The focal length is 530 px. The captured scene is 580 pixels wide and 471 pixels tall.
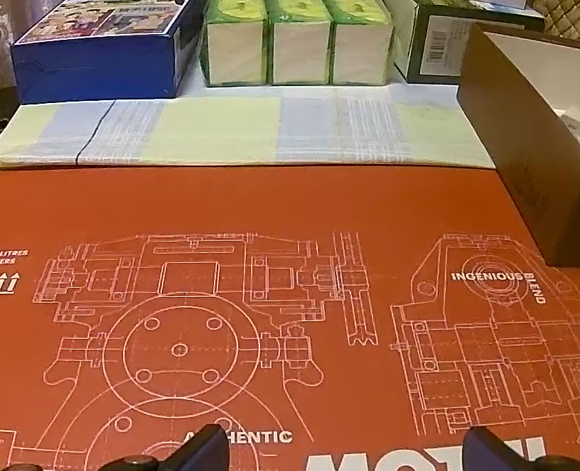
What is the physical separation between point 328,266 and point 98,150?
30.4 centimetres

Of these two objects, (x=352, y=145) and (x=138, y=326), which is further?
(x=352, y=145)

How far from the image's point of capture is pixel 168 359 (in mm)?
359

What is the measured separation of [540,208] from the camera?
458mm

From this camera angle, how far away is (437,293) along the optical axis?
415 mm

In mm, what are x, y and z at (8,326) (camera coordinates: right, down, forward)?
(-226, 64, 376)

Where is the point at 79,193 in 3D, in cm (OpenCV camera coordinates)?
(-21.4, -4.7, 51.2)

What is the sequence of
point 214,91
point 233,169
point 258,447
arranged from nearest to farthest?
1. point 258,447
2. point 233,169
3. point 214,91

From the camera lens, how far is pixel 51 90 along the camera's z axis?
64.7 cm

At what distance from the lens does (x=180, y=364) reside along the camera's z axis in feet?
1.17

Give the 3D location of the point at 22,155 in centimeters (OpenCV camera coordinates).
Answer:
(-31.2, -10.1, 56.0)

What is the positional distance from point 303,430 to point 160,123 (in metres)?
0.42

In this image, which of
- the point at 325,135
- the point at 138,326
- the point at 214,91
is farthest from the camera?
the point at 214,91

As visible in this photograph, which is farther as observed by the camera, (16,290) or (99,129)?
(99,129)

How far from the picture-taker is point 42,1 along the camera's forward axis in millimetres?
1553

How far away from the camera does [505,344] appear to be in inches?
14.75

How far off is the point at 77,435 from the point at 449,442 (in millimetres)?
243

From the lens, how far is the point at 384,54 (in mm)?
679

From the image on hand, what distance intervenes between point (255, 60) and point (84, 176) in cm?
27.1

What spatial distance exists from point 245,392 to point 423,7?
21.77 inches

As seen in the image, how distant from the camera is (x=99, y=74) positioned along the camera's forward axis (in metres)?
0.64

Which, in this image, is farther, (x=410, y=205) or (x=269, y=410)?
(x=410, y=205)

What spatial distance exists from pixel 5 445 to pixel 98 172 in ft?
1.04
